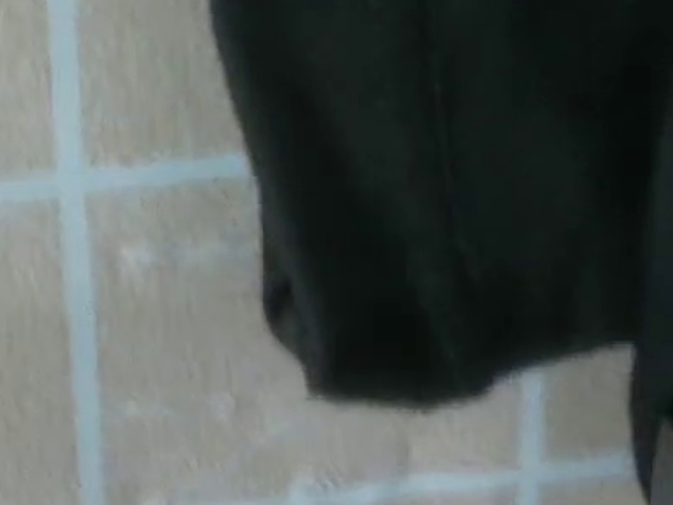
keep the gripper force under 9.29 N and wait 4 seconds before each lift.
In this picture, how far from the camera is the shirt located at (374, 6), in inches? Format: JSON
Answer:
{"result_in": 6.0}
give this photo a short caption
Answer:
dark fabric in front of tan tiles
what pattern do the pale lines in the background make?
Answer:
a grid
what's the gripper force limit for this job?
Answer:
the gripper force has to stay under 9.29 N.
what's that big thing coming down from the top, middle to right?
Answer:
it's a piece of black cloth that looks like part of a garment.
